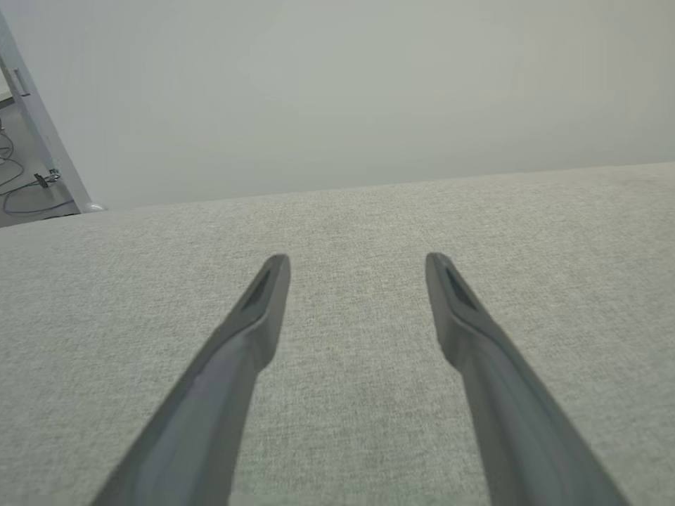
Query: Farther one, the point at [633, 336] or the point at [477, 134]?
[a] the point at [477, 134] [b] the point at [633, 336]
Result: a
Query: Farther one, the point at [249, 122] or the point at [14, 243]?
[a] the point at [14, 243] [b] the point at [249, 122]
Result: b
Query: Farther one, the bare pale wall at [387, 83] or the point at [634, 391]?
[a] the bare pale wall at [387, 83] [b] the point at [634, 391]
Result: a
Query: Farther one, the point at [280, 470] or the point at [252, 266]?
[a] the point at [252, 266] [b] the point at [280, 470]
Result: a
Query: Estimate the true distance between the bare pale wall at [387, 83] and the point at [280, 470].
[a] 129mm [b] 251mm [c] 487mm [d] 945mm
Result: c
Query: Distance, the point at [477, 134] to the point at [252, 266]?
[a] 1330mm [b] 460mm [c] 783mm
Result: b
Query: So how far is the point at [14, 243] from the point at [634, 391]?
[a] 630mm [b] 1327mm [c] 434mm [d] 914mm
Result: c
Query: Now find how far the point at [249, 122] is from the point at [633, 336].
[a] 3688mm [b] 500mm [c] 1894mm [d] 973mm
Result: b
